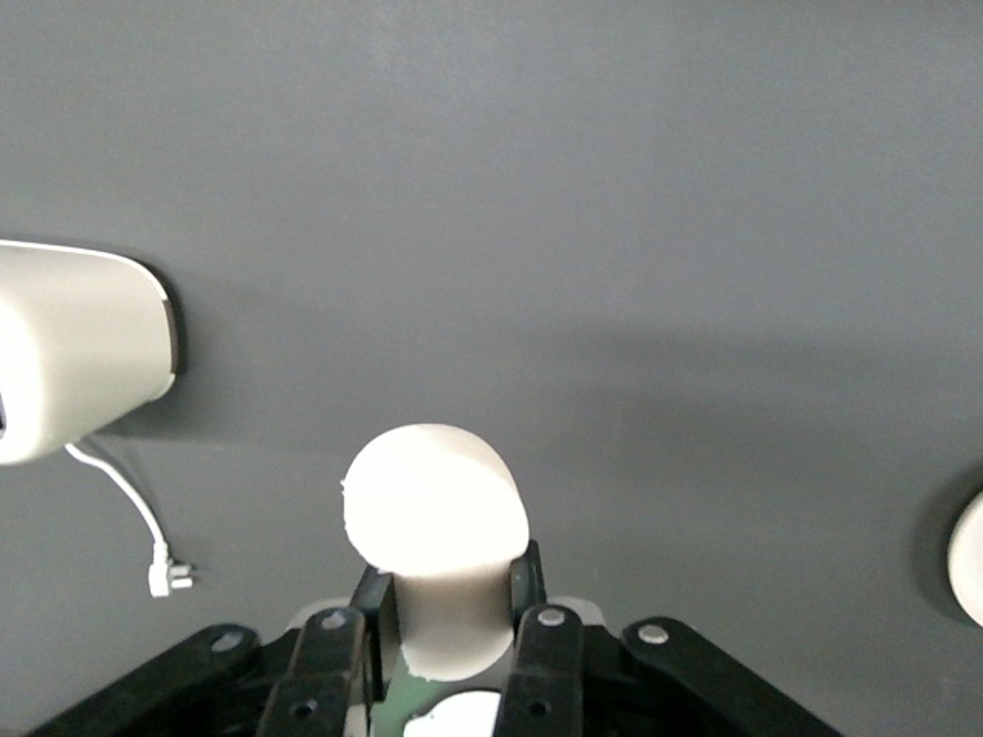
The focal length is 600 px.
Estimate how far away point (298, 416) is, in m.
0.564
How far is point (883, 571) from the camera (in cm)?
56.1
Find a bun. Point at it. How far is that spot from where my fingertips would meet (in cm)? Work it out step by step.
Where the fingertips would meet: pixel (458, 600), depth ≈ 16.4 cm
Bun: pixel (430, 504), depth ≈ 15.7 cm
Forward = object depth - fingertip depth = 15.7 - 16.4 = -0.7 cm
Right of the fingertips ≈ -0.7 cm
Down from the fingertips ≈ -2.8 cm
Distance = √(forward² + right² + down²) = √((-0.7)² + (-0.7)² + (-2.8)²) = 3.0 cm
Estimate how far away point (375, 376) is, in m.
0.543
